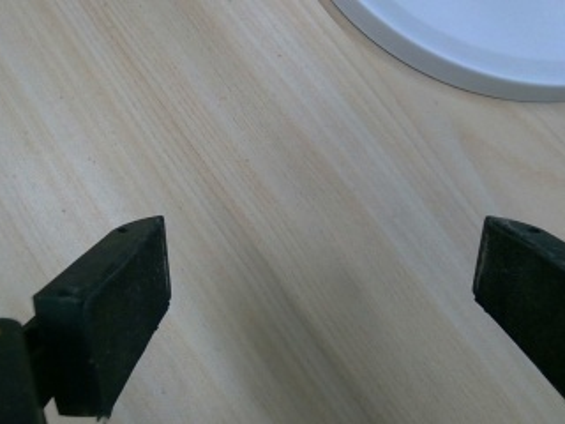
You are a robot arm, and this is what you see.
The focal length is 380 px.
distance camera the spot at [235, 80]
About 154 millimetres.
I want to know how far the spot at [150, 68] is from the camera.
About 153 millimetres.
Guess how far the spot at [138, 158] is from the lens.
Approximately 145 millimetres.
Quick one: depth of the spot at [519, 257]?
I'd say 80 millimetres.
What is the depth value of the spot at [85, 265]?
Somewhere near 72 millimetres.
